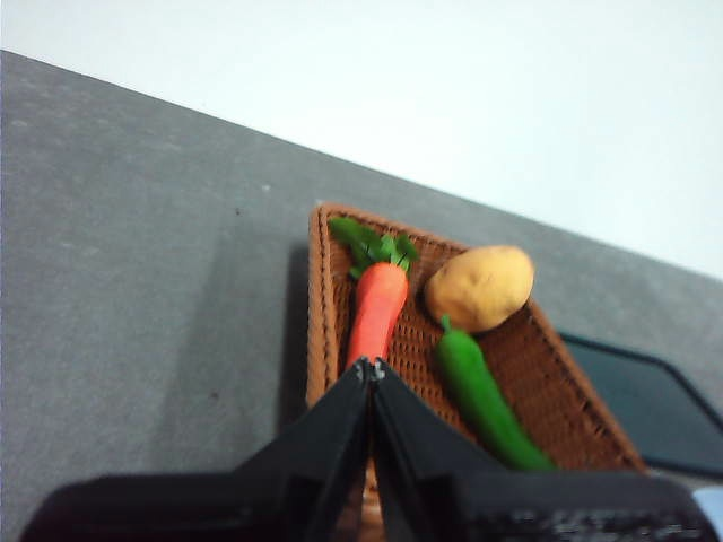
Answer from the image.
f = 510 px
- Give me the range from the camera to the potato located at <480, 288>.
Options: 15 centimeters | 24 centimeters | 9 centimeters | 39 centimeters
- 39 centimeters
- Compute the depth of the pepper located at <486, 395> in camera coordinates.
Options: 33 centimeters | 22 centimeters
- 33 centimeters
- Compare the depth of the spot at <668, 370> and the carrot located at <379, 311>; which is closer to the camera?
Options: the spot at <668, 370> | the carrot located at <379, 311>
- the carrot located at <379, 311>
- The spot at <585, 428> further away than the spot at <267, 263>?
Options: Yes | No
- No
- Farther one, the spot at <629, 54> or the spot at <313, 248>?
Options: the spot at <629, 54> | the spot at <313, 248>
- the spot at <629, 54>
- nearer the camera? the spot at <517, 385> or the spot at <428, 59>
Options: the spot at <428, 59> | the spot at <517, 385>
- the spot at <517, 385>
